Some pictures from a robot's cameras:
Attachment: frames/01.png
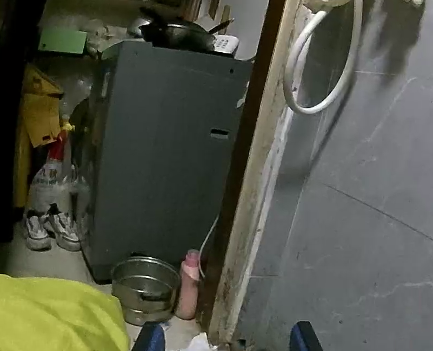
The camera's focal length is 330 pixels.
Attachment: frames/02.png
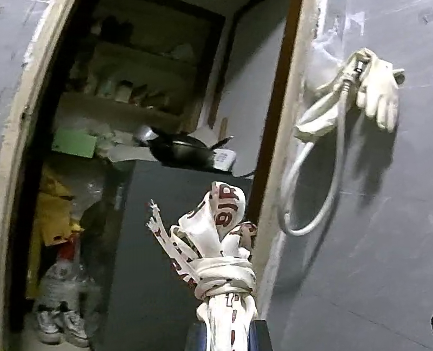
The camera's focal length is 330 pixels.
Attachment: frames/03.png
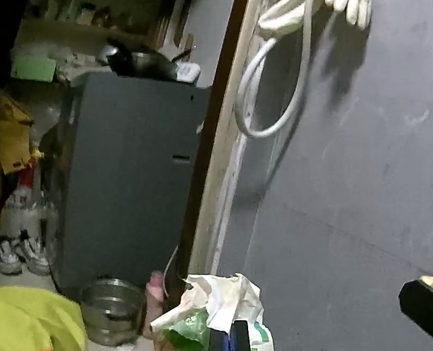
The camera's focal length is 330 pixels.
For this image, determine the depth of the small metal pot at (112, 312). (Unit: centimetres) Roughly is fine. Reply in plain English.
Measured from the camera, the small metal pot at (112, 312) is 92 cm away.
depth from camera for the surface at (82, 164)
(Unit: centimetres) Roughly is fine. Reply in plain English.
The photo places the surface at (82, 164) at a depth of 102 cm.
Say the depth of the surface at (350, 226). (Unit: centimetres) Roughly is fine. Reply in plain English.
The distance between the lens and the surface at (350, 226) is 64 cm.
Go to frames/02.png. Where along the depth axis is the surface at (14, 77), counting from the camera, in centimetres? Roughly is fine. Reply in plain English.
The surface at (14, 77) appears at a camera distance of 64 cm.
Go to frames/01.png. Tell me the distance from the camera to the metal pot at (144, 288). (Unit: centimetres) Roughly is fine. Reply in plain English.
The distance between the lens and the metal pot at (144, 288) is 100 cm.
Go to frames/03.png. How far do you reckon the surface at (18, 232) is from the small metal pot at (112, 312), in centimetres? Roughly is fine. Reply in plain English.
The Euclidean distance from the surface at (18, 232) to the small metal pot at (112, 312) measures 76 cm.
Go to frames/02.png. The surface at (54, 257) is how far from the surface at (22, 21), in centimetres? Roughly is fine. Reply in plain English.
In the real scene, the surface at (22, 21) and the surface at (54, 257) are separated by 125 cm, point to point.
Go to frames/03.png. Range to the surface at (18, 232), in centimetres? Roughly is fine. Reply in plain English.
The surface at (18, 232) lies at roughly 134 cm from the camera.
